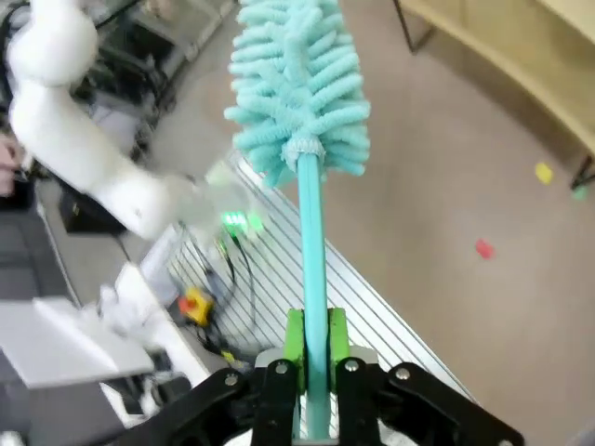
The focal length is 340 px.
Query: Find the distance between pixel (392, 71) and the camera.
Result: 0.586 meters, roughly.
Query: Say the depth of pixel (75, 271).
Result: About 2.585 meters.
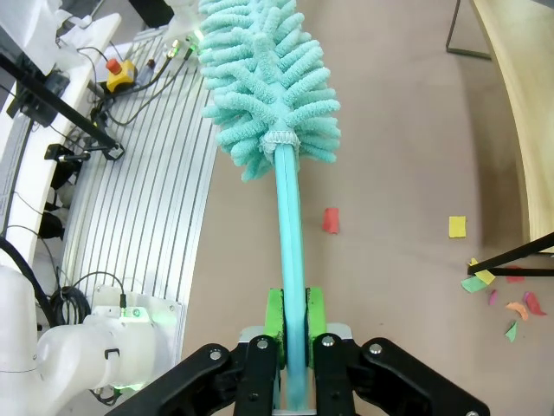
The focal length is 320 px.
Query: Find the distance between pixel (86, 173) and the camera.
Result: 0.829 meters, roughly.
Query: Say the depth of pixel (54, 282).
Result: About 0.719 meters.
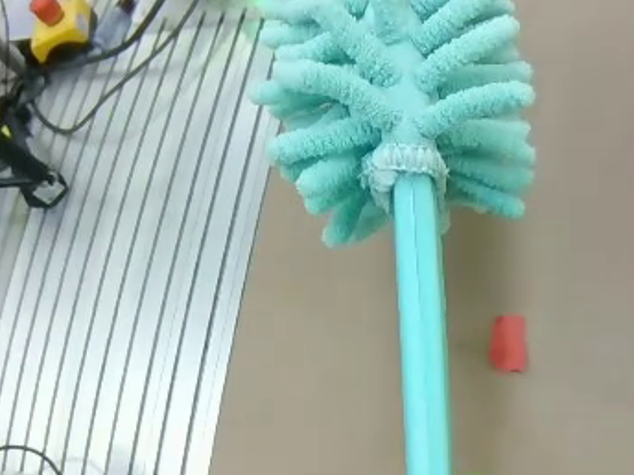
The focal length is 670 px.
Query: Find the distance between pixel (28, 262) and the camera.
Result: 0.824 meters, roughly.
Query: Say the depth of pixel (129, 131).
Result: About 0.831 meters.
